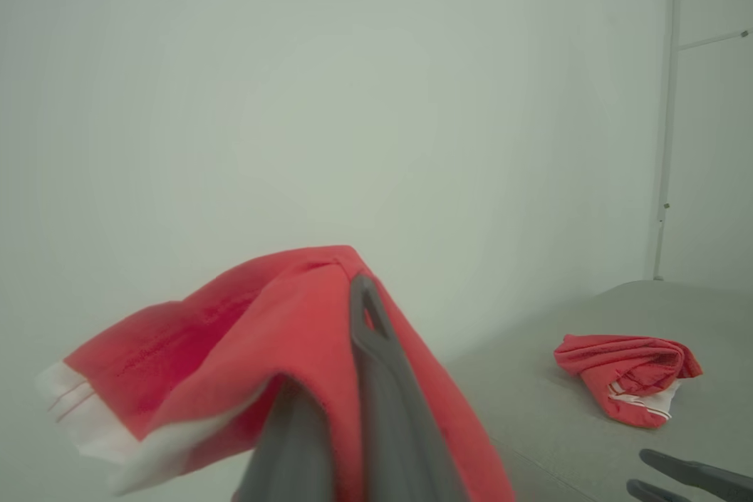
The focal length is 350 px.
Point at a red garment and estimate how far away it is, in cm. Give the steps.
Position in the image: (626, 365)
Endpoints: (598, 401), (646, 337)
Size in pixels = sqrt((646 - 598)^2 + (401 - 337)^2) = 80 px
Real size ≈ 11.9 cm
Distance from the camera = focal length * real size / size in pixels = 350 * 11.9 / 80 = 52.1 cm
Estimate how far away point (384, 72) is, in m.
0.658
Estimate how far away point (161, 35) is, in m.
0.460
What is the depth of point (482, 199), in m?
0.870
